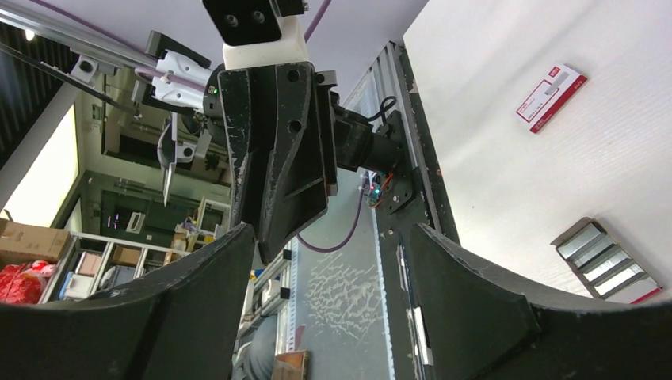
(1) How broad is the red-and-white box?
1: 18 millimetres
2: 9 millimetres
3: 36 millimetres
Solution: 3: 36 millimetres
